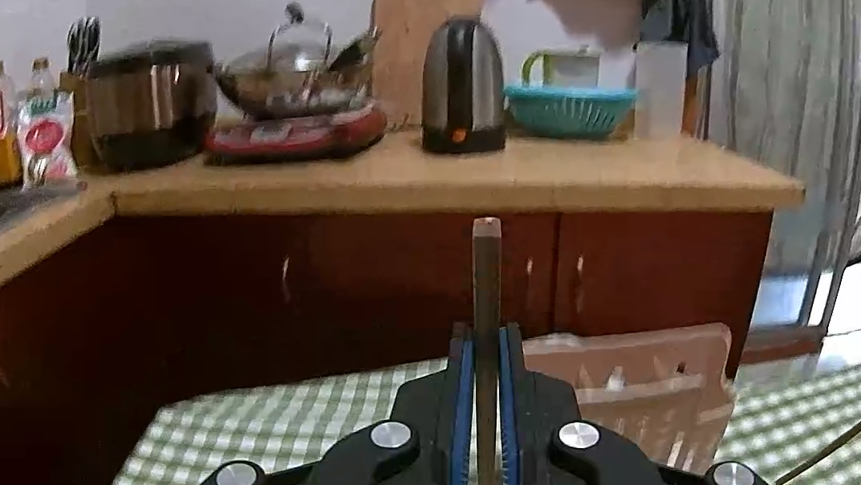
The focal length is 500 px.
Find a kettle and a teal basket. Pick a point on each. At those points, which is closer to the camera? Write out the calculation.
Kettle: at (462, 117), depth ≈ 79.9 cm
Teal basket: at (542, 110), depth ≈ 95.5 cm
Compare the depths: 79.9 < 95.5
Closer to the camera: kettle
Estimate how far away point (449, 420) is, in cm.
8.2
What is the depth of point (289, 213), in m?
0.679
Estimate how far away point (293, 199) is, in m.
0.662
